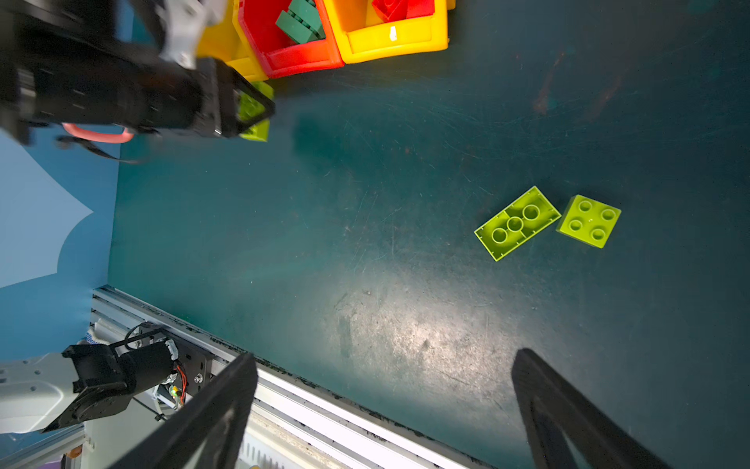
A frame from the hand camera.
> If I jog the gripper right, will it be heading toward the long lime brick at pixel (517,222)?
Yes
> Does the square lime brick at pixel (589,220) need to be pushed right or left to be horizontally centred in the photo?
Left
